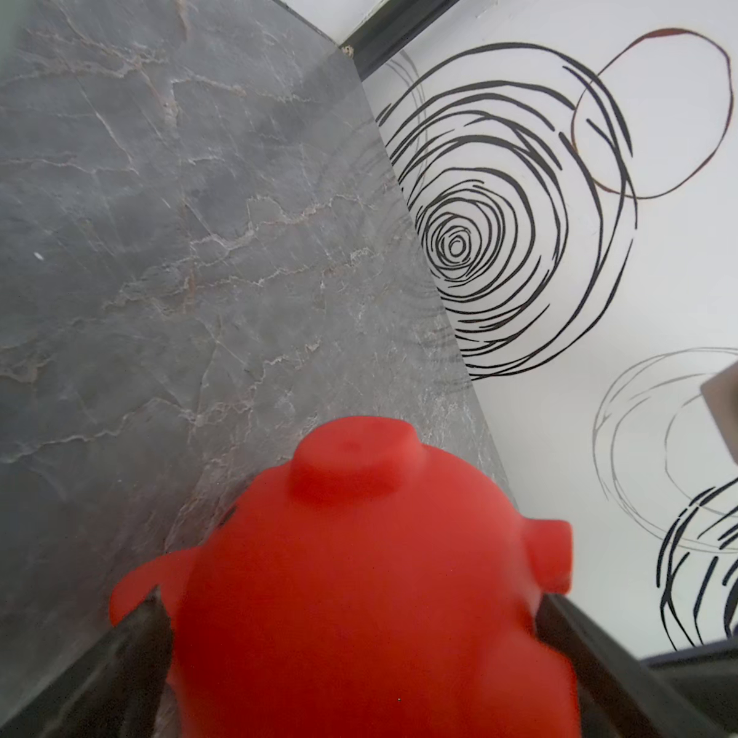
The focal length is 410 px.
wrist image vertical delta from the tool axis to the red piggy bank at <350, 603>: Up by 1.8 centimeters
